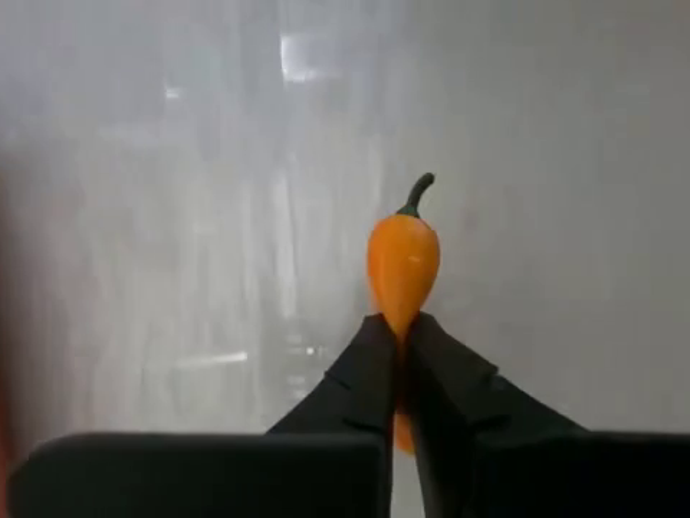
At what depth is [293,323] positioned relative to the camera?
16.2cm

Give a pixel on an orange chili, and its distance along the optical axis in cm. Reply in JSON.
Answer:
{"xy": [403, 274], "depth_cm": 10.6}

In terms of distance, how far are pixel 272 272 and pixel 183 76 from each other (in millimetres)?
80

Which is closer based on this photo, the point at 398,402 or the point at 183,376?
the point at 398,402

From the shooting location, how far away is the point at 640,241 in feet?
0.499

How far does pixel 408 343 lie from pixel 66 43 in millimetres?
177

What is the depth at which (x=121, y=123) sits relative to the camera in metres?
0.174

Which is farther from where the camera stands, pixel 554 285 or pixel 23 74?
pixel 23 74

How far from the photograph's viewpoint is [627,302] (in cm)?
15.1

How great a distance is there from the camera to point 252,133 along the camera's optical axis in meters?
0.168

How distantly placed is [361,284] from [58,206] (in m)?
0.116

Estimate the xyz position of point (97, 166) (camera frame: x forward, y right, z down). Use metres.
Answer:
(0.173, -0.091, -0.034)

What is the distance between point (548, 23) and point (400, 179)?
75mm

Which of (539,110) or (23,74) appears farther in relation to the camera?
(23,74)

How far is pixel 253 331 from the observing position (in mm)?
163

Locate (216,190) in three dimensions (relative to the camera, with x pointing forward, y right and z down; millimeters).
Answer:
(168, -46, -24)

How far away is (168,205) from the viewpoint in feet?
0.555

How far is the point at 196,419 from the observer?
162mm
